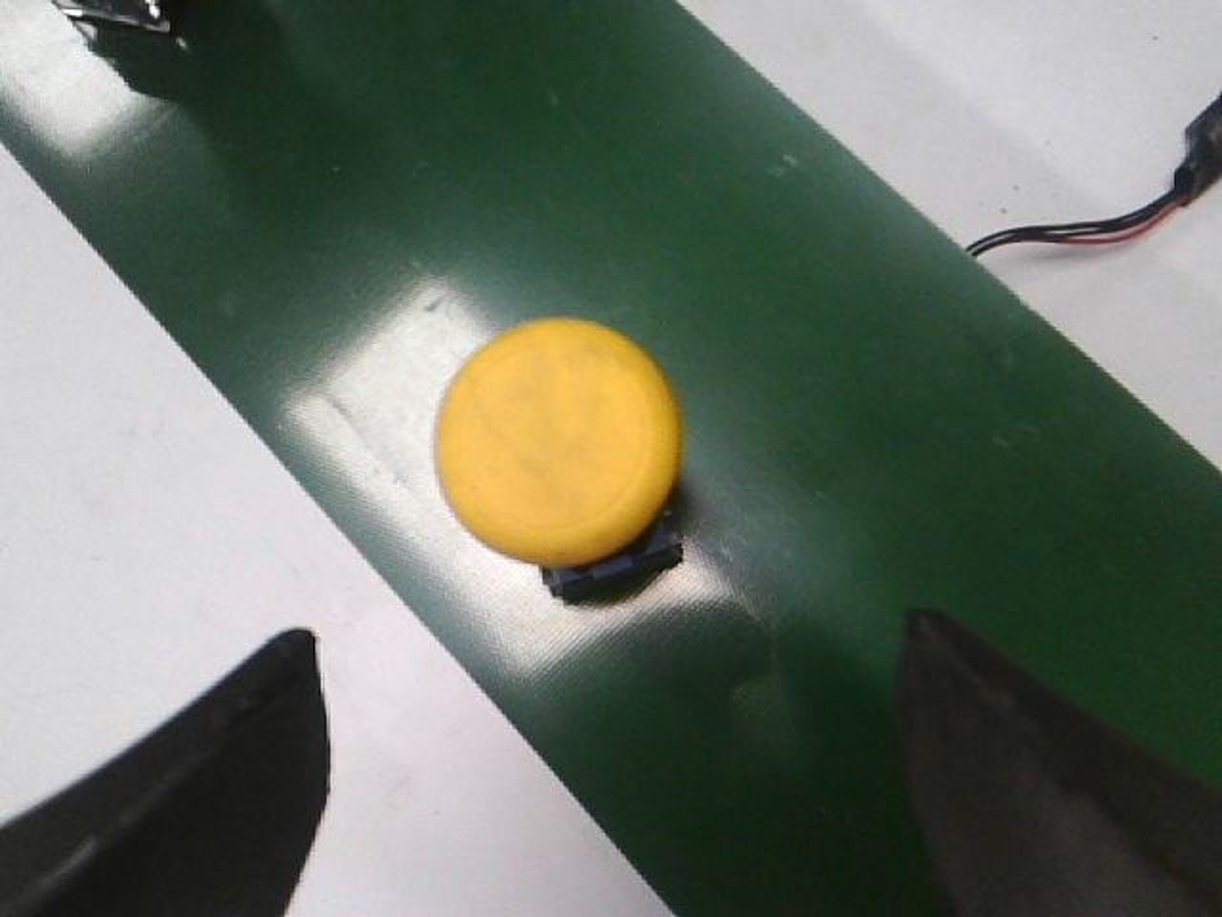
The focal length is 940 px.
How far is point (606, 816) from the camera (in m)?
0.200
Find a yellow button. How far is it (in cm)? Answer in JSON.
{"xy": [558, 444], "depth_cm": 14.8}
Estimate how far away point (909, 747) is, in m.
0.111
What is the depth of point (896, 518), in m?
0.207
